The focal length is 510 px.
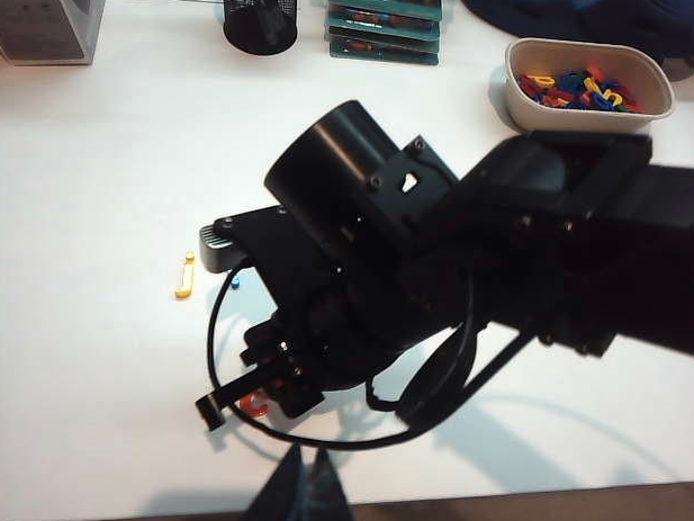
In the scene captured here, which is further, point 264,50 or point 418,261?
point 264,50

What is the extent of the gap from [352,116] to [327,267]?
0.11 metres

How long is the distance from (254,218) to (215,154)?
0.699 feet

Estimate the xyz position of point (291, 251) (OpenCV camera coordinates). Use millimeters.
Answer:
(-33, -5, 303)

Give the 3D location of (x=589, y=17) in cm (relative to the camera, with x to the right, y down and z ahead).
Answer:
(28.4, -28.4, 59.3)

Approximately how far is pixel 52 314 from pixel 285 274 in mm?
227

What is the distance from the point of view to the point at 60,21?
486mm

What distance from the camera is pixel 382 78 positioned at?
58.1cm

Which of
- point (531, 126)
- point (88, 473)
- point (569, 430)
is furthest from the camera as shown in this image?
point (531, 126)

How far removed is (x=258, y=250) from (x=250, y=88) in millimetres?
311

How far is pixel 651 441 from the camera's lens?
1.346 ft

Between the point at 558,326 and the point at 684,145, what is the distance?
1.846 ft

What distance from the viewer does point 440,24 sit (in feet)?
2.10

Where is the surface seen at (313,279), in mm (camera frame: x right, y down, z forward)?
(-19, 11, 294)

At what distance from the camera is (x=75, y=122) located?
19.68 inches

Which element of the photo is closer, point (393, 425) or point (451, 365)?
point (451, 365)

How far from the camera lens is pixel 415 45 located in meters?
0.59

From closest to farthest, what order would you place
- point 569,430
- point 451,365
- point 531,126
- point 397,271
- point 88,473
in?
point 451,365, point 397,271, point 88,473, point 569,430, point 531,126

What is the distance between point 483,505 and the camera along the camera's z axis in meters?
0.37

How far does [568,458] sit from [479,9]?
54.0 cm

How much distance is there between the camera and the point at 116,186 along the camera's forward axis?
1.543 feet

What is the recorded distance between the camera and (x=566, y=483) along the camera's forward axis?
1.270ft
